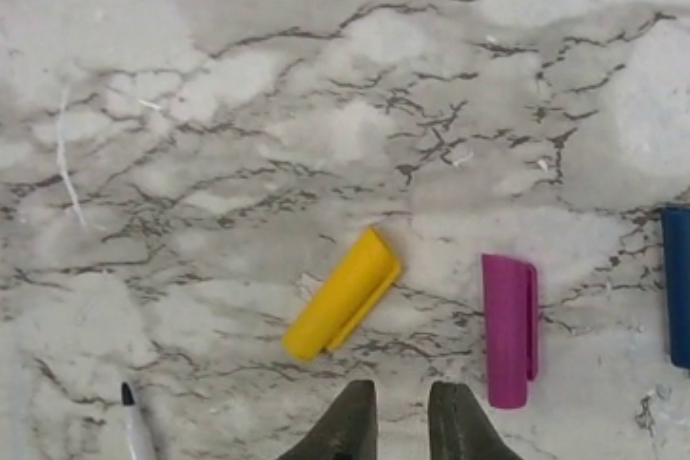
Input: In image terms, which way, right or left, should the gripper shift to go from the purple cap at (508,280) over to the yellow cap at (369,267)?
Output: left
Input: Which would be the incorrect pick if the instruction was 'take the one on the right in this view', the yellow cap at (369,267) or the purple cap at (508,280)?
Output: the yellow cap
